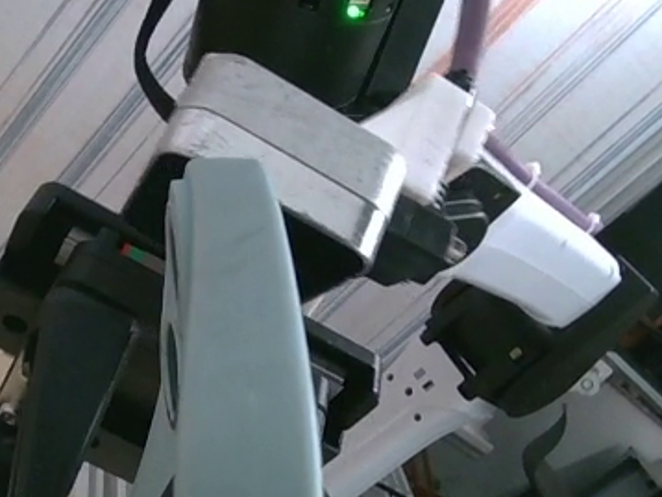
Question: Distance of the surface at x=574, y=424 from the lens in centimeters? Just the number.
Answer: 307.7

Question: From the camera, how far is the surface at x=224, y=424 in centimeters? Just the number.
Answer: 6.5

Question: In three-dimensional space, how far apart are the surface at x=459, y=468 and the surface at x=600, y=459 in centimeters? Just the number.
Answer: 60.6

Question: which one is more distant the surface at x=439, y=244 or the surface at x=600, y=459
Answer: surface at x=600, y=459

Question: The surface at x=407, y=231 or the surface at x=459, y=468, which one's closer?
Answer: surface at x=407, y=231

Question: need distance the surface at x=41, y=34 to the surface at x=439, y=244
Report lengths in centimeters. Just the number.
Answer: 59.6

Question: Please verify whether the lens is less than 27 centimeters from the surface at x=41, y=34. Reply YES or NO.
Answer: NO

